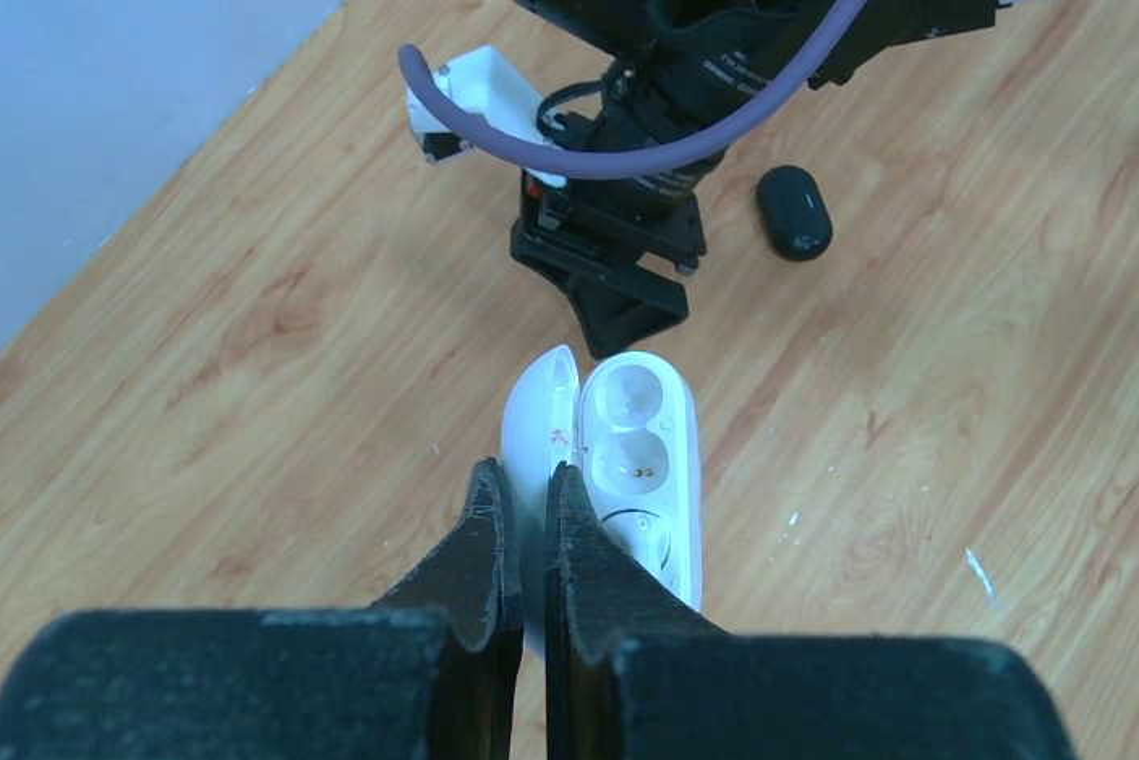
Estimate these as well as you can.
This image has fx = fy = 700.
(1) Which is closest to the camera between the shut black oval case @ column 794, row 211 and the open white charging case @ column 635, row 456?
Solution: the open white charging case
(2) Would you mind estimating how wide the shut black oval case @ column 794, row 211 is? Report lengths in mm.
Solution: 40 mm
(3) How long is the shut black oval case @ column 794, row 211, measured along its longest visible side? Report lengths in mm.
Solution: 64 mm
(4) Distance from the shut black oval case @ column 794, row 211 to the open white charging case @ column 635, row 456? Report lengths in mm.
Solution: 361 mm
